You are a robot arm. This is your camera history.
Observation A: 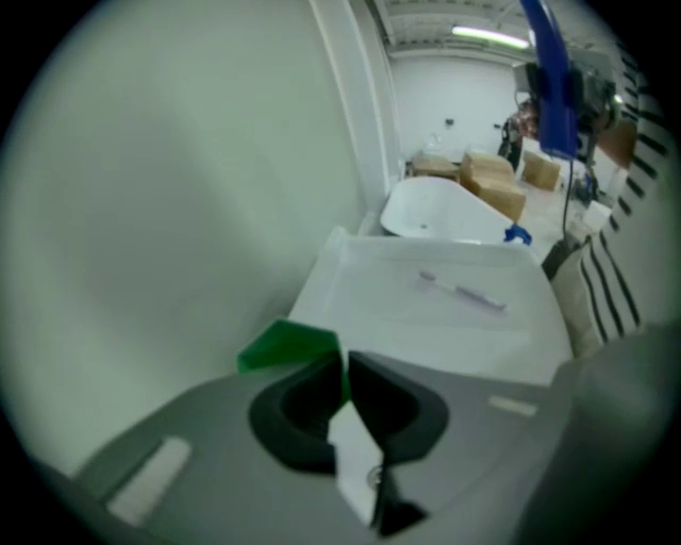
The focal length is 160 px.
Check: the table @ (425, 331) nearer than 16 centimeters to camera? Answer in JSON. {"estimate": false}
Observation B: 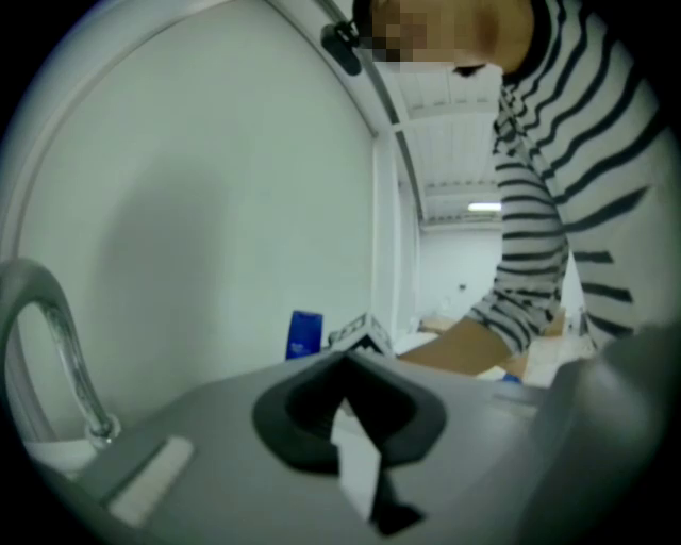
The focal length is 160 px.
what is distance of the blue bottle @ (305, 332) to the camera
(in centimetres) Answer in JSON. {"estimate_cm": 24.0}
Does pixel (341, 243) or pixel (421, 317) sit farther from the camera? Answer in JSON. {"estimate": "pixel (421, 317)"}
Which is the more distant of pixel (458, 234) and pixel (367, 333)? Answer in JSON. {"estimate": "pixel (458, 234)"}
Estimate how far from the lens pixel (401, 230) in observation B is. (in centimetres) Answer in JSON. {"estimate_cm": 199.7}
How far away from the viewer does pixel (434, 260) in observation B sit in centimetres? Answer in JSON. {"estimate_cm": 355.3}
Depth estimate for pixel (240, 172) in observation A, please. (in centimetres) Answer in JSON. {"estimate_cm": 26.7}
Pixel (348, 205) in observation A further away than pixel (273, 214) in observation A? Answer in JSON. {"estimate": true}
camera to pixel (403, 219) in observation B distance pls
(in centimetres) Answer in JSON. {"estimate_cm": 199.8}
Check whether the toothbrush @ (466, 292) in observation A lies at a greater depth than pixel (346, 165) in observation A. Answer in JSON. {"estimate": false}
